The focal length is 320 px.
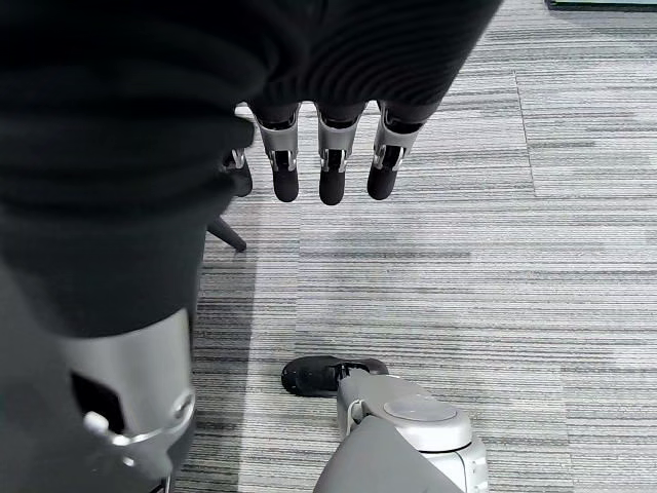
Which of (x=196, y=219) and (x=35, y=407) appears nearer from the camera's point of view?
(x=196, y=219)

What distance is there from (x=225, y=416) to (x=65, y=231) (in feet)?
2.003

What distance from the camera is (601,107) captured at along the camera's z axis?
62.9 cm

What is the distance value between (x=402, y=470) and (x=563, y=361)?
51.2 cm

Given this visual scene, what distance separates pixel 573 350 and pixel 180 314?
0.660 meters

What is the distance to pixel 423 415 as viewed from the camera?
0.826 ft

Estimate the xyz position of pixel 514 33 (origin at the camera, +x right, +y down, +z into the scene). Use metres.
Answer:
(0.438, -0.494, 0.696)

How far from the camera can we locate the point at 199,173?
0.197 ft

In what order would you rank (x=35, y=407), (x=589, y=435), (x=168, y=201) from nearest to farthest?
(x=168, y=201) → (x=35, y=407) → (x=589, y=435)

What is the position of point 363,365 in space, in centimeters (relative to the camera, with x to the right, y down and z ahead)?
(8.5, 17.1, 53.3)

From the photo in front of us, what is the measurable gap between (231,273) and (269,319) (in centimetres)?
12.2

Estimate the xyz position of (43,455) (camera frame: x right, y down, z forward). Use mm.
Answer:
(-107, 77, 127)

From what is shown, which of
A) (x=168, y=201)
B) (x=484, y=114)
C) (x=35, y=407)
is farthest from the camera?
(x=484, y=114)

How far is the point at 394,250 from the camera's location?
609 millimetres

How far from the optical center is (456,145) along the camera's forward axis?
0.647 metres

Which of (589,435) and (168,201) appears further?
(589,435)

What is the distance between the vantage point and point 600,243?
0.566 meters

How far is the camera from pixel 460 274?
58.2 cm

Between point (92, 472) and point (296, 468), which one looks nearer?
point (92, 472)

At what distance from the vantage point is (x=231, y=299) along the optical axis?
2.066 feet

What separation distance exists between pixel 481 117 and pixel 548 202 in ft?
0.701

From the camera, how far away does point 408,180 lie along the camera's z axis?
64.1 cm

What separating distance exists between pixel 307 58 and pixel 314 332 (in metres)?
0.551
